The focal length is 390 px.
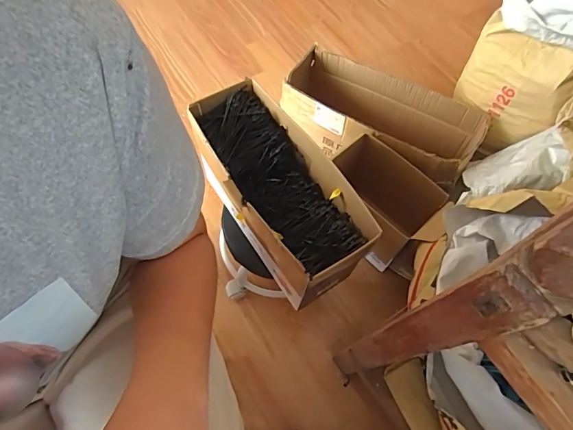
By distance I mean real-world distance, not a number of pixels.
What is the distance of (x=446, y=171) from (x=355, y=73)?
0.367 m

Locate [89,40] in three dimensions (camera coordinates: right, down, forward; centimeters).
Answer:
(-9.0, -8.0, 18.0)

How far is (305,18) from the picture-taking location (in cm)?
146.3

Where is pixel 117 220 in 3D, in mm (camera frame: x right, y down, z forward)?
(-100, 3, 233)

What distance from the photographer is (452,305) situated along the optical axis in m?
0.336

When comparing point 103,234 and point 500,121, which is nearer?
point 103,234

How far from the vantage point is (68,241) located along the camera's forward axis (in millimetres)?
216

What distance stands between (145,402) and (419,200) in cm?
78.1

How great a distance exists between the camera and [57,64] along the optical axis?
0.572 feet

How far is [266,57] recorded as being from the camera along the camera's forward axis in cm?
135.0

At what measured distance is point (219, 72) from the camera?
52.70 inches

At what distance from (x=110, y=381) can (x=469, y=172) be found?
796 mm

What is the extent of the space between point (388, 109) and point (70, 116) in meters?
1.024

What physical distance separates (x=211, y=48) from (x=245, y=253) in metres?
0.896

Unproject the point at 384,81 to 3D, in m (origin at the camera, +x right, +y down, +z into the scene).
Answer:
(0.250, -0.342, 1.010)

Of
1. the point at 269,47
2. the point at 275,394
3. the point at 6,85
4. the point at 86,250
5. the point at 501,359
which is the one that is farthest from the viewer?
the point at 269,47

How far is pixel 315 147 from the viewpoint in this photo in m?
0.667

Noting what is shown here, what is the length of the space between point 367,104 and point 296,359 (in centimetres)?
72.1

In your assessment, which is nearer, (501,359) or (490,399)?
(501,359)

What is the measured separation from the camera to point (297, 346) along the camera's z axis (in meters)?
0.928

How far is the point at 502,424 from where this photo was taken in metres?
0.471

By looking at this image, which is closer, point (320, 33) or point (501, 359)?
point (501, 359)

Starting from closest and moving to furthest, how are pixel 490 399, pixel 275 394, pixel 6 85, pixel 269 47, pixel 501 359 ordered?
pixel 6 85 < pixel 501 359 < pixel 490 399 < pixel 275 394 < pixel 269 47
